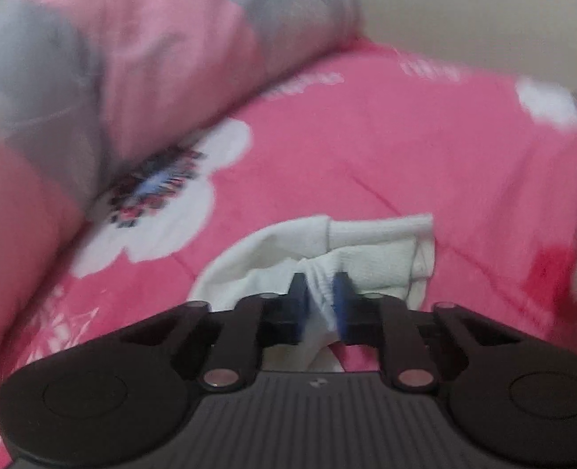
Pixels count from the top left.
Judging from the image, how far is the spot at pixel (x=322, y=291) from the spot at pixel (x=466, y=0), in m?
around 1.109 meters
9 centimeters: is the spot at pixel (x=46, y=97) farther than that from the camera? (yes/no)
yes
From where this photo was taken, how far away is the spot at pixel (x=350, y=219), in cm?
around 20.6 centimeters
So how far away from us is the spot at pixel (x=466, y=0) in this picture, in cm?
around 74.0 centimeters
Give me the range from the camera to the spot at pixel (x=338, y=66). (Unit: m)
around 0.375 meters
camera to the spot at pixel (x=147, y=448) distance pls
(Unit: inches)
around 1.7 inches
